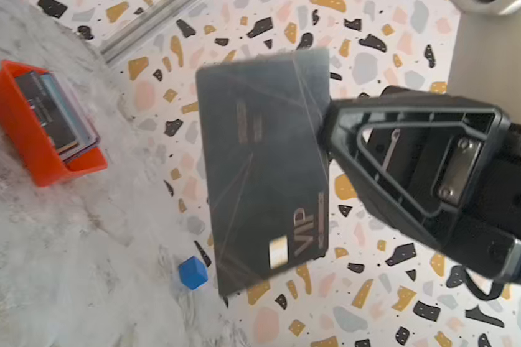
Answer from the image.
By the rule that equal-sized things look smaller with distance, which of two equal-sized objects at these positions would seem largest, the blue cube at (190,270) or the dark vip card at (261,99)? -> the dark vip card
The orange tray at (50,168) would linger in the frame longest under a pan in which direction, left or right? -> left
